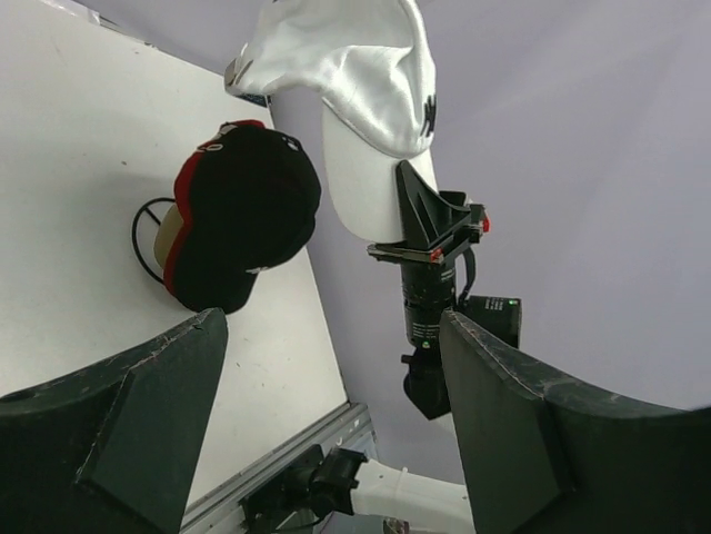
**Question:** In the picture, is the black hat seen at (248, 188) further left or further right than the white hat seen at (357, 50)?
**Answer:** left

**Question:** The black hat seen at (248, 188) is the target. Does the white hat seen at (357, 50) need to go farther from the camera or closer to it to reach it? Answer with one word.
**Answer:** farther

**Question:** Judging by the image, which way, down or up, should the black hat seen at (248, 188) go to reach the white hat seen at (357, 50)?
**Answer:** up

